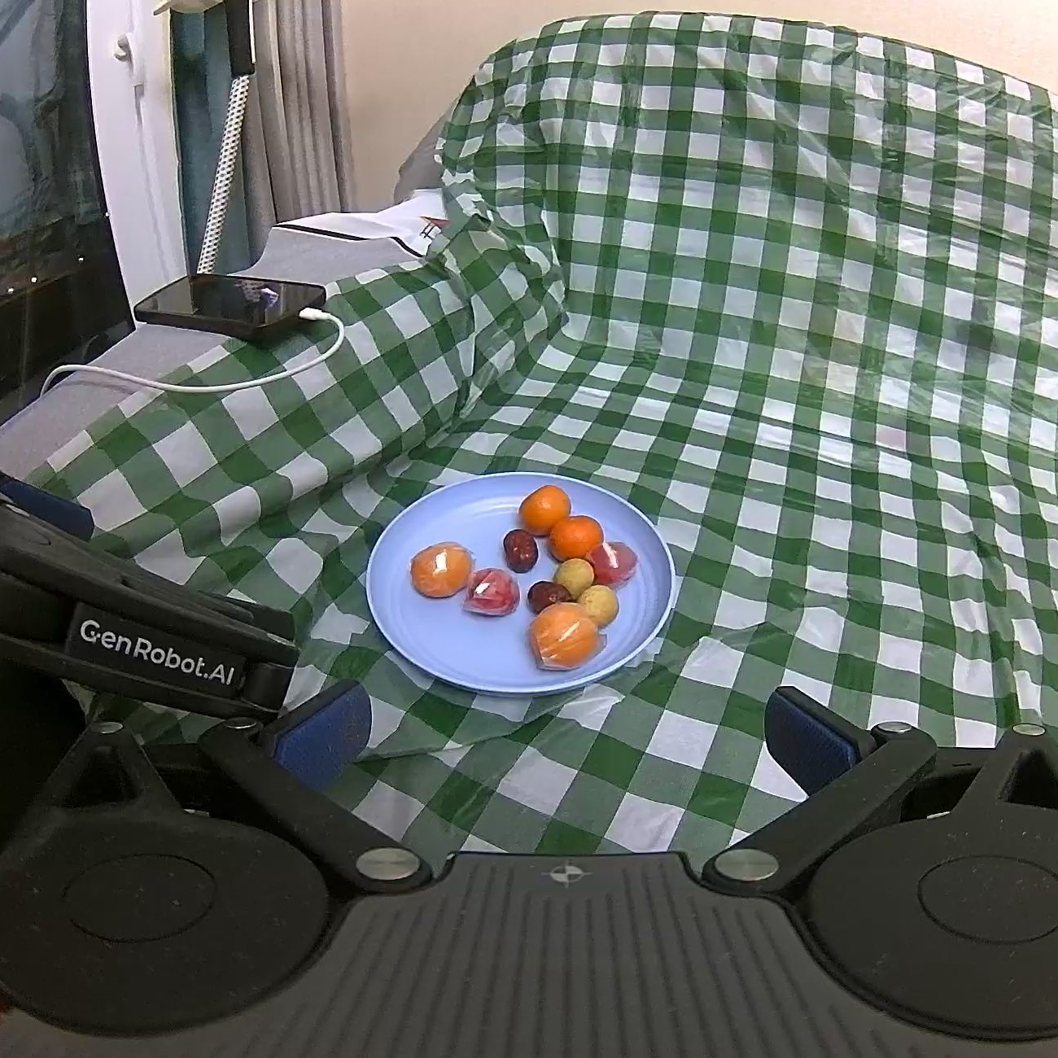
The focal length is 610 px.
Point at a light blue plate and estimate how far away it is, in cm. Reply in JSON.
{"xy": [476, 652], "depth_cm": 36.4}
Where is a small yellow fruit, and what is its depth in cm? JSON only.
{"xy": [598, 601], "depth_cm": 37.3}
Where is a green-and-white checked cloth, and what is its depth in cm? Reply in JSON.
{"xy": [879, 317], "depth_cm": 55.7}
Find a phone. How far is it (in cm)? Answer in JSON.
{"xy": [237, 306], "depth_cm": 37.1}
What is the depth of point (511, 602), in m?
0.378
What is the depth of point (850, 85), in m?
0.462
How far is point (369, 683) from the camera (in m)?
0.327
